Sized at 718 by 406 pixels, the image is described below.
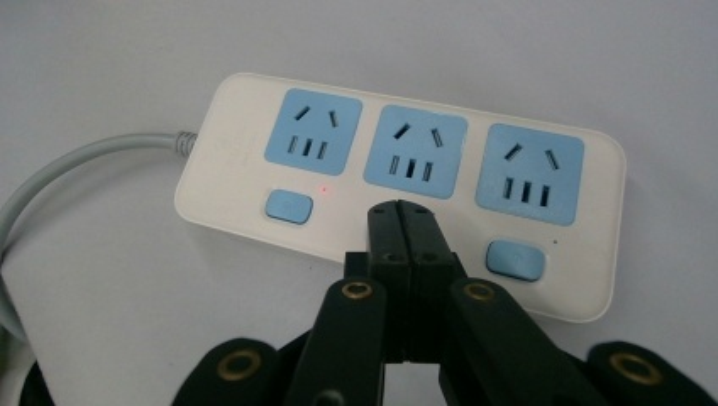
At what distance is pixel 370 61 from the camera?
0.187 meters

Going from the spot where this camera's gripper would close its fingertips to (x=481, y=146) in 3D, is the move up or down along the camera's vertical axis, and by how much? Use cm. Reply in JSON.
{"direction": "up", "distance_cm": 2.7}

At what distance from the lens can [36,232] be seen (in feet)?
0.622

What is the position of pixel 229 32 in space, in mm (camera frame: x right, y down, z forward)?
(-73, -96, 207)

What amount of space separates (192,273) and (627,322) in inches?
7.23

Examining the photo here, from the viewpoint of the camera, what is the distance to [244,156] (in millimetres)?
150

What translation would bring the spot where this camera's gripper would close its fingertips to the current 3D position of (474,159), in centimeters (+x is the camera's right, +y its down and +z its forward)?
(3.4, -2.2, 2.3)

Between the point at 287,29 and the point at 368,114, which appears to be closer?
the point at 368,114

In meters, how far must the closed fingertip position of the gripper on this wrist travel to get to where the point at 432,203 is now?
0.028

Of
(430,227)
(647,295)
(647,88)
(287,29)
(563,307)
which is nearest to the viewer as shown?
(430,227)

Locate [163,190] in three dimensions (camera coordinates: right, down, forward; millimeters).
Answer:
(-98, -6, 185)

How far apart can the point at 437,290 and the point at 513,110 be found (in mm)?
125

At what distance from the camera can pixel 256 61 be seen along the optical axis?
198 millimetres

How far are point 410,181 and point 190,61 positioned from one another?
151mm

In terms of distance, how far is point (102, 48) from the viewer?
0.219 m

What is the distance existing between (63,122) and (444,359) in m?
0.241

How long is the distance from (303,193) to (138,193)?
0.102m

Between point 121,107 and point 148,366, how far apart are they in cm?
13.8

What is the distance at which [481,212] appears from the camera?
13.0cm

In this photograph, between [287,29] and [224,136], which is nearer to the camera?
[224,136]

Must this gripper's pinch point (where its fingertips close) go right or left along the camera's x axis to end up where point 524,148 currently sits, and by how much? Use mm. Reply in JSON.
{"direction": "right", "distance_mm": 51}

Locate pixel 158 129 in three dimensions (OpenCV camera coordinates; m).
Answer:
(-0.107, -0.039, 0.196)

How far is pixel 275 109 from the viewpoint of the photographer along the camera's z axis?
15.4 centimetres

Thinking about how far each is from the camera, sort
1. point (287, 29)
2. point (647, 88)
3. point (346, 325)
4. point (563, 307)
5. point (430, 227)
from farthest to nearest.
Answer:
point (287, 29)
point (647, 88)
point (563, 307)
point (430, 227)
point (346, 325)

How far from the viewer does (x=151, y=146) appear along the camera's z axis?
6.80 inches

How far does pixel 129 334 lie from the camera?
168 mm
